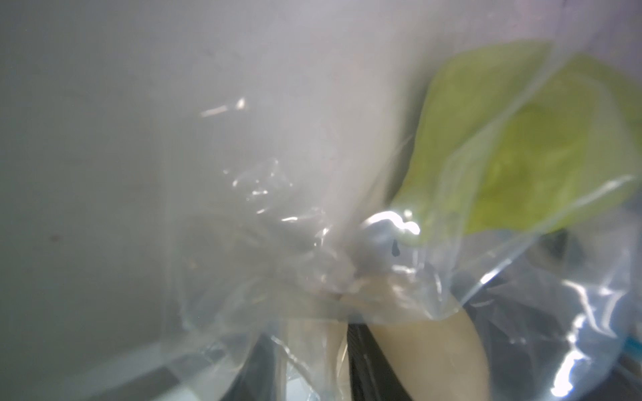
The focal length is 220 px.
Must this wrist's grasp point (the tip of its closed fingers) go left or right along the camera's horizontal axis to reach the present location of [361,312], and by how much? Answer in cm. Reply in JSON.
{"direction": "right", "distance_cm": 2.0}

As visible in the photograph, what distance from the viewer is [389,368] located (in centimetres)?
6.5

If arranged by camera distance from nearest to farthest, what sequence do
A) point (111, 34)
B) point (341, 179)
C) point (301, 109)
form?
1. point (111, 34)
2. point (301, 109)
3. point (341, 179)

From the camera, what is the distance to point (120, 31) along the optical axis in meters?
0.034

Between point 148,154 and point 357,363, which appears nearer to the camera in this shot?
point 148,154

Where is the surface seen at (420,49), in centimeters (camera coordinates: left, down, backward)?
(-3.4, -4.5, -7.3)

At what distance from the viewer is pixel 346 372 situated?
0.315ft

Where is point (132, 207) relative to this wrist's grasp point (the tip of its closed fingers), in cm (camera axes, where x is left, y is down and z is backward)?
(3.7, -4.9, 5.0)

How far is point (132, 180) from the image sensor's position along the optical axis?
4.3 cm

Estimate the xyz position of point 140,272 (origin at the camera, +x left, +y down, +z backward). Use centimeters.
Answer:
(4.1, 1.6, -5.1)

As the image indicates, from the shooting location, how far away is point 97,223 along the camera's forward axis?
0.043m

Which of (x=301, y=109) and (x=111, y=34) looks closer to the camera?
(x=111, y=34)

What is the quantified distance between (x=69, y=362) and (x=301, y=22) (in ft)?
0.287

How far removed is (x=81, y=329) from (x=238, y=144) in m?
0.051

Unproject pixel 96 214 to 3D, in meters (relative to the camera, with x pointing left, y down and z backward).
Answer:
(0.042, 0.003, -0.042)

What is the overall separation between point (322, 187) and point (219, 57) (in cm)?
4.4

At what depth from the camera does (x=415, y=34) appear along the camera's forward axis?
0.070 m

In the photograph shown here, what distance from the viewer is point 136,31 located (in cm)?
3.6

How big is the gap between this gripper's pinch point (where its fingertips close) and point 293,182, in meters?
0.062

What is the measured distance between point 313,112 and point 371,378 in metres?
0.070

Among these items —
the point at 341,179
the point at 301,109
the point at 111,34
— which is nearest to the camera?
the point at 111,34

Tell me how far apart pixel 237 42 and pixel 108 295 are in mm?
58

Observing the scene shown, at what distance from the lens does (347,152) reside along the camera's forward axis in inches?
2.93

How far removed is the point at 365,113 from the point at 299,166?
0.027 m

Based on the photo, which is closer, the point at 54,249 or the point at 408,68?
the point at 54,249

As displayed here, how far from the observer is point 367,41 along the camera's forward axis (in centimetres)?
6.1
